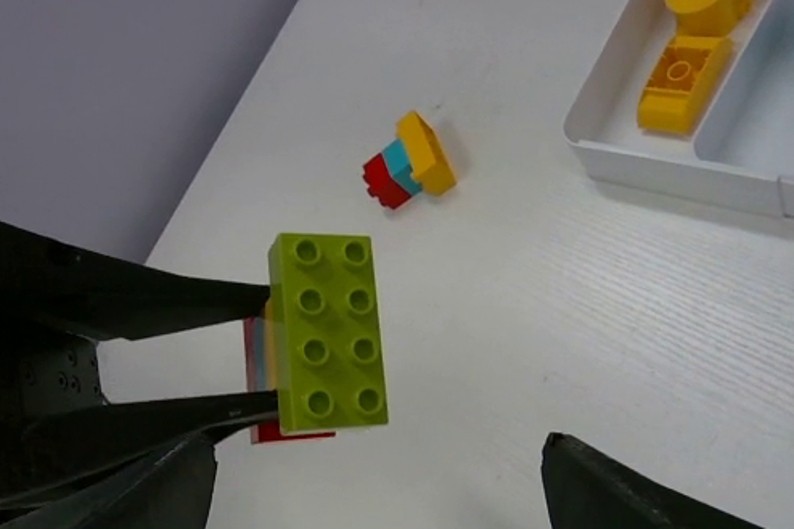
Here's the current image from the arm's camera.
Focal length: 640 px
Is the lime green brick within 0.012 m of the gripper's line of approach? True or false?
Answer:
False.
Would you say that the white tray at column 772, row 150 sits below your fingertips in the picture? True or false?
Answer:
False.
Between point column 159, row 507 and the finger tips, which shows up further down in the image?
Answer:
In the image, point column 159, row 507 appears further down.
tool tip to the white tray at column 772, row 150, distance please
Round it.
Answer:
It's 0.34 m.
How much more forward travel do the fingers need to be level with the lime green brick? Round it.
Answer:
Around 0.06 m forward.
